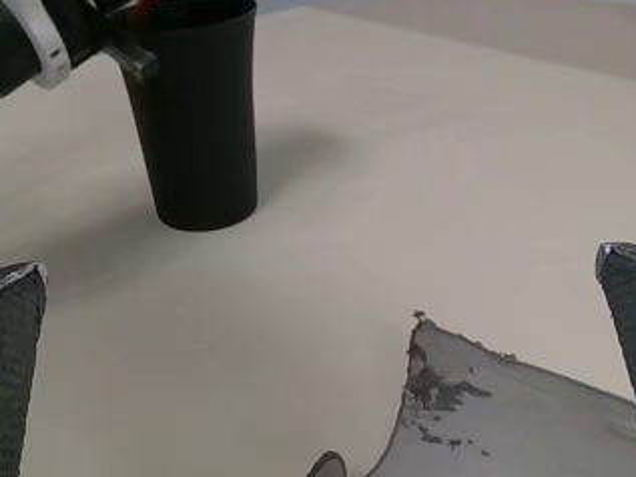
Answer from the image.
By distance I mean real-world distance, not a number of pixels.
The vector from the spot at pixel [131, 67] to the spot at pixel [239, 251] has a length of 11.2cm.
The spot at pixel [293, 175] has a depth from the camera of 49.8cm.
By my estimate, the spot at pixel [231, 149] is 42.3cm from the camera.
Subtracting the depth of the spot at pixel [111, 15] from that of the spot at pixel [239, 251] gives 6.6cm.
